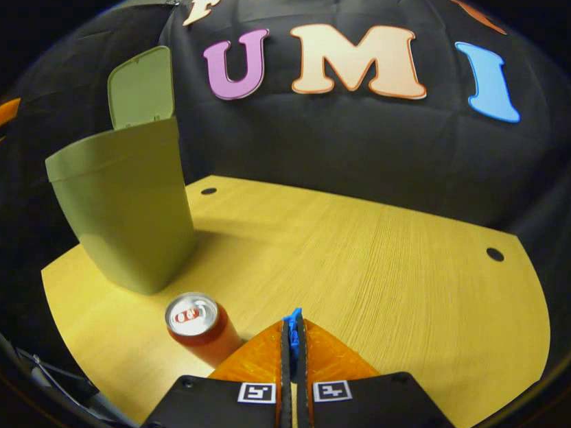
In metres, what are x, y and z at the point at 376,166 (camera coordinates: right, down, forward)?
(0.247, -0.152, 0.549)

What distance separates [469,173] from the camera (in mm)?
417

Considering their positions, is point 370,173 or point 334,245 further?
point 370,173

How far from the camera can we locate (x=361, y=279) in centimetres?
34.0

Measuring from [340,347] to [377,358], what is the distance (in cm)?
19.1

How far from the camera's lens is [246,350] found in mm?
88

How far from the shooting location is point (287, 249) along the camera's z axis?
1.411 ft

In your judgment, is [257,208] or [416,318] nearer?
[416,318]

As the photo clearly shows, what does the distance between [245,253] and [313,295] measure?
17.4cm

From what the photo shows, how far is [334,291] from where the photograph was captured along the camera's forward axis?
1.048 feet

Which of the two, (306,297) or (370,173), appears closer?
(306,297)

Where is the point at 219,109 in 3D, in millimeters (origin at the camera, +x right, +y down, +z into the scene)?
(-232, -422, 667)

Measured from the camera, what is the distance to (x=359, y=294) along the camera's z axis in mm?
309

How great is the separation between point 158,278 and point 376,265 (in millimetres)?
392

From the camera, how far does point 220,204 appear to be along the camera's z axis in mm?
618

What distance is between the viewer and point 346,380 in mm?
56

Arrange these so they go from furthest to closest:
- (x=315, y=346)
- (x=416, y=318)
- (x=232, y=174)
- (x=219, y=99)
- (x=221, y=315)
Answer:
(x=232, y=174) → (x=219, y=99) → (x=416, y=318) → (x=221, y=315) → (x=315, y=346)

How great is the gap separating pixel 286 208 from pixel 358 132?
0.31 m

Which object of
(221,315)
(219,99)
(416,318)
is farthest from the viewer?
(219,99)

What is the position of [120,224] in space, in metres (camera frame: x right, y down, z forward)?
(-0.222, 0.012, 0.232)

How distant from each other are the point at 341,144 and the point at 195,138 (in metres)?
0.57

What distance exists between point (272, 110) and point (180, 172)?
1.289ft

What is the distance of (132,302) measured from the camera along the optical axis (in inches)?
11.39
